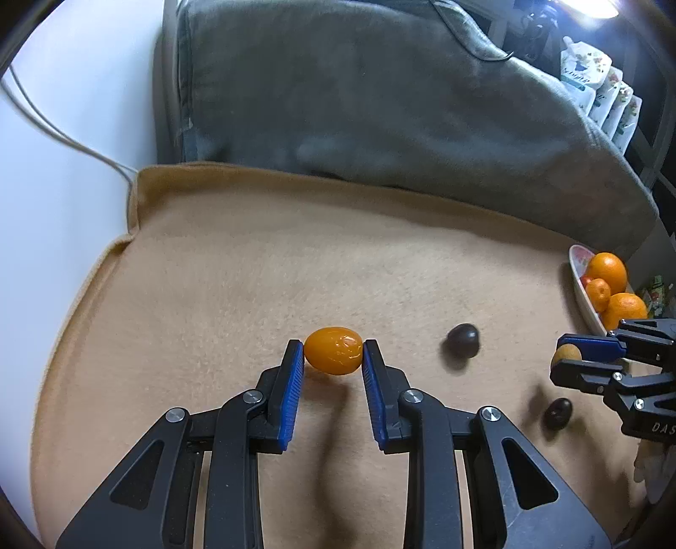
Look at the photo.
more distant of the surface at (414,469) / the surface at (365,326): The surface at (365,326)
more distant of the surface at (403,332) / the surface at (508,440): The surface at (403,332)
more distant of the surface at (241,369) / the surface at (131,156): The surface at (131,156)
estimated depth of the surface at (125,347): 116 mm
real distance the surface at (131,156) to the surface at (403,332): 254 mm
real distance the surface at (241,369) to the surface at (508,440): 124 mm
